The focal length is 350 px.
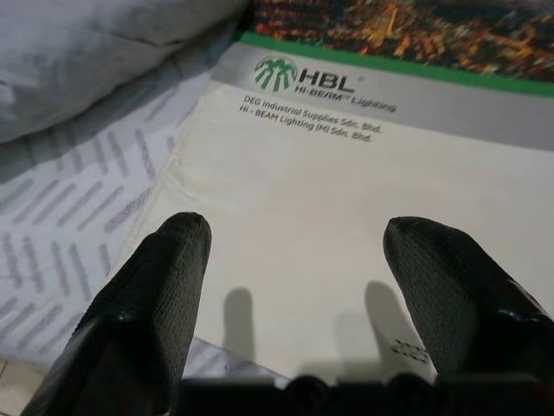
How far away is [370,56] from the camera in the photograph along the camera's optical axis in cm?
21.5

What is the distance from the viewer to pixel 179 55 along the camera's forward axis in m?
0.219

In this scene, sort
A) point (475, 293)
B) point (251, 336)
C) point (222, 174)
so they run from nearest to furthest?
point (475, 293)
point (251, 336)
point (222, 174)

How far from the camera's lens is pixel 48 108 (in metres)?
0.196

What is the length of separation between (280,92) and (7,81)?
0.487 ft

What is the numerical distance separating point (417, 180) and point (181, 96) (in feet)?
0.505

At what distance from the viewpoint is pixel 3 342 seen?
204 millimetres

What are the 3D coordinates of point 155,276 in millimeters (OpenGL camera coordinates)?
(-23, -14, -67)

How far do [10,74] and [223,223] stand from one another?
13.7 cm

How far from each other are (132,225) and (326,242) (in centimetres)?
11.2

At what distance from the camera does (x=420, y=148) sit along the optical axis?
0.624 ft

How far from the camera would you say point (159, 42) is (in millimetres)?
201

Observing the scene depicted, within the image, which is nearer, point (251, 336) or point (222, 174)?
point (251, 336)

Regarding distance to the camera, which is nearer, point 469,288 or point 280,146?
point 469,288

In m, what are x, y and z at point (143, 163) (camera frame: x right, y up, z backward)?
(-0.083, 0.025, -0.214)

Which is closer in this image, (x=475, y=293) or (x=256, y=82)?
(x=475, y=293)

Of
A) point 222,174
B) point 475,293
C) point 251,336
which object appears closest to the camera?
point 475,293

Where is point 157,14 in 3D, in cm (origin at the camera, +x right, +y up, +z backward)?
(-6.8, 10.7, -19.6)

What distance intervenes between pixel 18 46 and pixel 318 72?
0.167 metres

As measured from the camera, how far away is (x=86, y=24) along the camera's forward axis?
191 mm

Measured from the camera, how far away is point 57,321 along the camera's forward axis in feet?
0.645

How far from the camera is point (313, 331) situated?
16.8 cm

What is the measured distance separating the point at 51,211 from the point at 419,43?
247 mm
